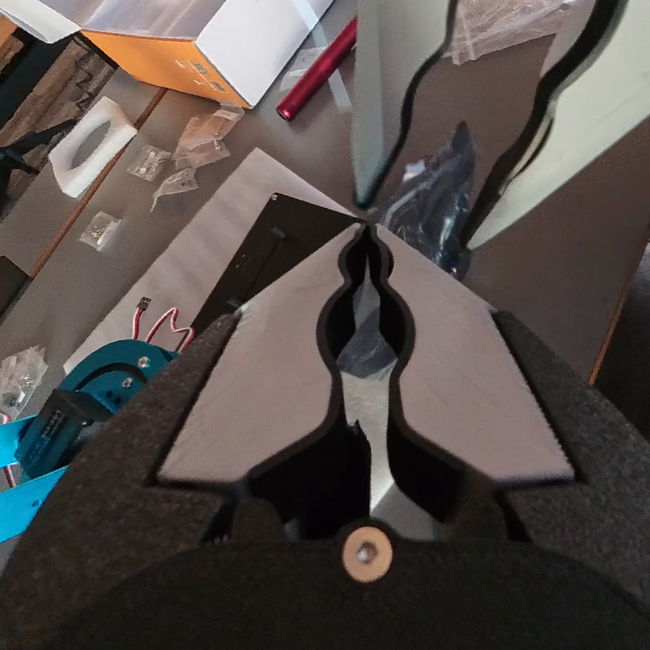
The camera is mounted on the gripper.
<question>Let me know the depth of the white foam block located at <91, 142>. Measure in cm.</question>
<answer>61.9</answer>
<question>Let me know the depth of the spot at pixel <357, 431>. Measure in cm.</question>
<answer>27.8</answer>
<question>Let me know the depth of the red tube located at <320, 75>. Measure in cm.</question>
<answer>40.3</answer>
<question>Let me know the depth of the table located at <559, 256>. Measure in cm.</question>
<answer>24.9</answer>
<question>Let me know the depth of the black plate located at <281, 250>. Measure in cm.</question>
<answer>35.4</answer>
<question>Let me know the depth of the spot at pixel <141, 296>. Measure in cm.</question>
<answer>43.7</answer>
<question>Determine whether the spot at pixel <487, 281> or the spot at pixel <397, 296> is closer to the camera.</question>
<answer>spot at pixel <397, 296></answer>
<question>Distance of the spot at pixel <411, 216> from the lens? Measure in cm.</question>
<answer>14.9</answer>
